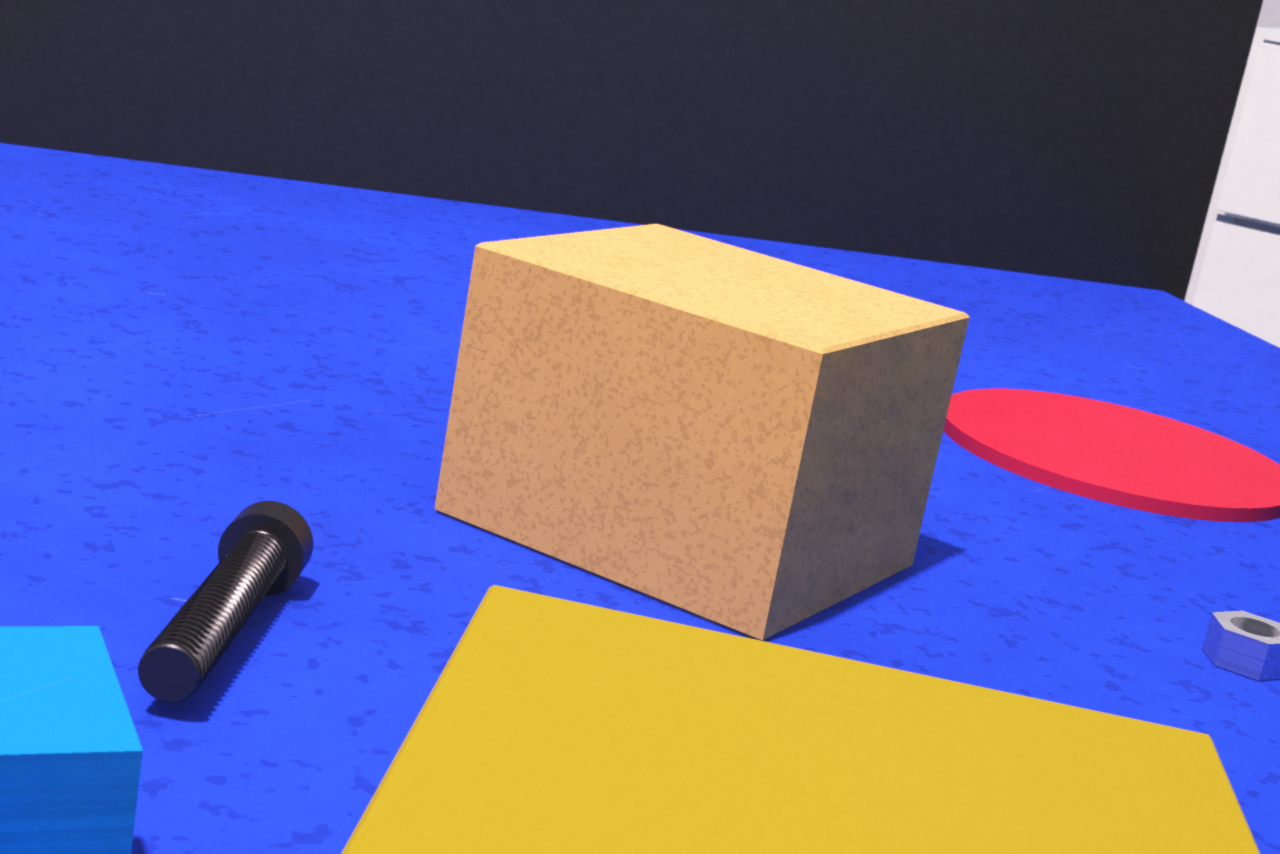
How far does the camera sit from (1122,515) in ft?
1.616

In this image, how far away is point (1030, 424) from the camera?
21.72 inches

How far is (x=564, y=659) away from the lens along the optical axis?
0.262m

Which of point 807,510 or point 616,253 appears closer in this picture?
point 807,510

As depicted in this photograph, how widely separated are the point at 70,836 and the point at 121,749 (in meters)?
0.011

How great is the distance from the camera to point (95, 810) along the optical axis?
0.693 ft

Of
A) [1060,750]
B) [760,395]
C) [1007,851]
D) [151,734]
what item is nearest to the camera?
[1007,851]

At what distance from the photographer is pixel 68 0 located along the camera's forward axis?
2.272 ft

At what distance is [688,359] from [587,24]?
409 mm

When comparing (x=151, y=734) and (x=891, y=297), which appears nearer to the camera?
(x=151, y=734)

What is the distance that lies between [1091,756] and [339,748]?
0.369 feet

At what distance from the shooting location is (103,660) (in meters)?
0.231

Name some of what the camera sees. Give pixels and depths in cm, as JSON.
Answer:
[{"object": "coaster", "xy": [1116, 454], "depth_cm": 53.6}, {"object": "nut", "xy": [1244, 644], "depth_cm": 39.2}]

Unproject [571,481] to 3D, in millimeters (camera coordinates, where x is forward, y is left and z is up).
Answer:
(382, 14, -11)

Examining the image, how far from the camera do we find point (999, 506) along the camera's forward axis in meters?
0.481

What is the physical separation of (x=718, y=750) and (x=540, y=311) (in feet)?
0.506

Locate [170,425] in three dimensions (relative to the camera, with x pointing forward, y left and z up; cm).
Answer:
(42.6, 10.5, 0.0)

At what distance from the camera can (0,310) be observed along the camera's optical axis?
1.608 ft
